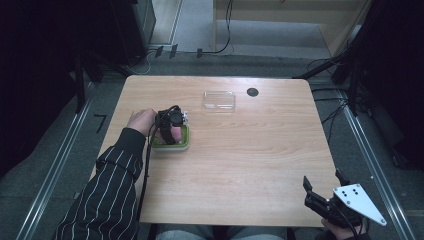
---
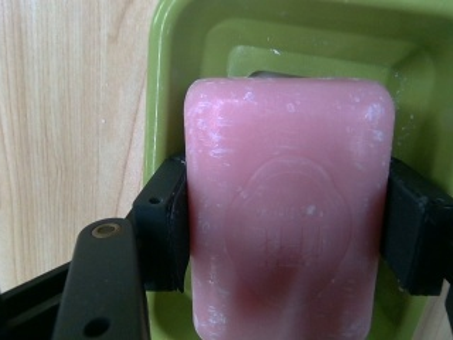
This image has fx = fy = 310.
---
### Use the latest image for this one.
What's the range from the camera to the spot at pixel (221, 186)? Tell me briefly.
Maybe 75 mm.

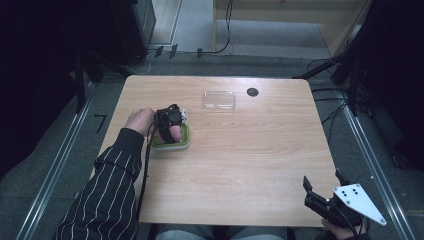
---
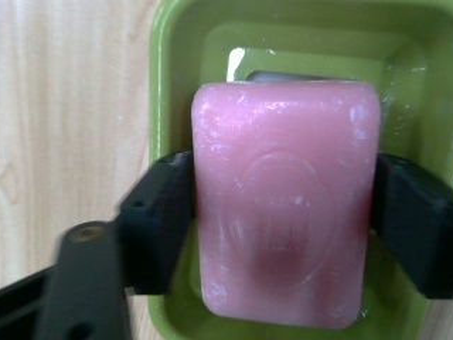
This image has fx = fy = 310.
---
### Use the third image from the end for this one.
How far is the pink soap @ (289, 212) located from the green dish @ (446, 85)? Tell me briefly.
About 60 mm, straight-line.

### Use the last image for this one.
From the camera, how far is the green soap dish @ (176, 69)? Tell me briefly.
Maybe 95 mm.

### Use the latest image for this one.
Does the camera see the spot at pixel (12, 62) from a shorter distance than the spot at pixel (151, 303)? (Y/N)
N

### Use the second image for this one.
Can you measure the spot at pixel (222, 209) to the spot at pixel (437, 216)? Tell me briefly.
Around 49 mm, point to point.

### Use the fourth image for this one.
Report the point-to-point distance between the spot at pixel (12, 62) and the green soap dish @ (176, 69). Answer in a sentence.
They're about 89 mm apart.

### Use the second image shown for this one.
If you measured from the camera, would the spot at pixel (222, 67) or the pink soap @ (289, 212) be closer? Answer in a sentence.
The nearer one is the pink soap @ (289, 212).

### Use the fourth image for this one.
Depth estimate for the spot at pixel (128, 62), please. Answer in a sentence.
It's roughly 127 mm from the lens.

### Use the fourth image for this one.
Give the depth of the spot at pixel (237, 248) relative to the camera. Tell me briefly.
Approximately 83 mm.

